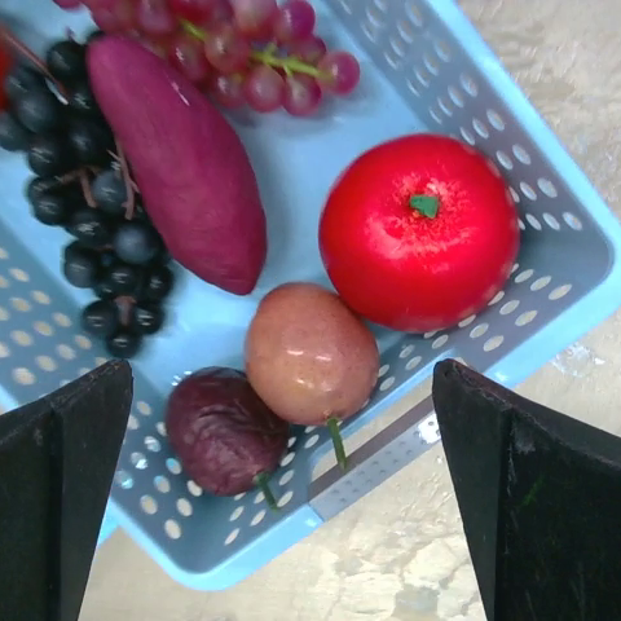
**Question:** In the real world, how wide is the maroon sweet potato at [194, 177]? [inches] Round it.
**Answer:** ~2 inches.

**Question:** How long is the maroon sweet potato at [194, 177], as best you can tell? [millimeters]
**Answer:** ~110 millimeters.

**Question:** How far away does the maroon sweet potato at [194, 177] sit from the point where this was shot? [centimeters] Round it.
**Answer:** ~20 centimeters.

